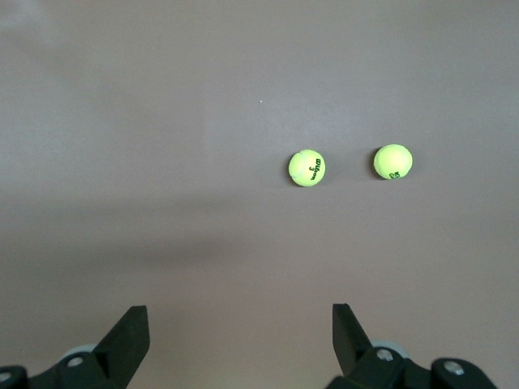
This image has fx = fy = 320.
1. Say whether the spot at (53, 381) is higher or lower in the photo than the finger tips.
lower
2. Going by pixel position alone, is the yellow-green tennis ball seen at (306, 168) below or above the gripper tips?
above
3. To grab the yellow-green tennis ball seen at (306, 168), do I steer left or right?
right
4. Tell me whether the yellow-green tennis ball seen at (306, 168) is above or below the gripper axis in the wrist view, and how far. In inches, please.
up 2.4
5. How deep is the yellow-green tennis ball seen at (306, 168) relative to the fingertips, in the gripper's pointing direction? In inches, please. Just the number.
16.5
